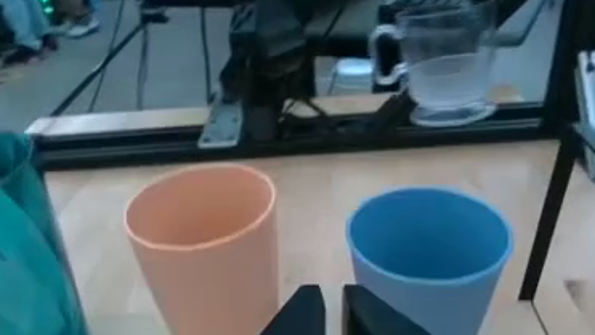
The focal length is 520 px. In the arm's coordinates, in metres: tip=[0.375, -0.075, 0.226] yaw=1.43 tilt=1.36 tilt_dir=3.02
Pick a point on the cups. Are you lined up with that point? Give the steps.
Cups: at (202, 266)
Going straight down, the gripper lands: below the image
Gap right in the image ~ -0.054 m
Gap up in the image ~ 0.111 m
Image right, in the arm's axes = (cos(yaw), sin(yaw)) = (cos(1.43), sin(1.43)) = (0.140, 0.990)
Image up, in the arm's axes = (-sin(yaw), cos(yaw)) = (-0.990, 0.140)
Move = gap right * image right + gap up * image up = -0.054 * (0.140, 0.990) + 0.111 * (-0.990, 0.140) = (-0.117, -0.038) m
Target = tip + move = (0.375, -0.075) + (-0.117, -0.038) = (0.258, -0.113) m
Length of the move = sqrt((-0.117)**2 + (-0.038)**2) = 0.123 m
Lined up (within 0.02 m)? 0.123 >= 0.02, so no
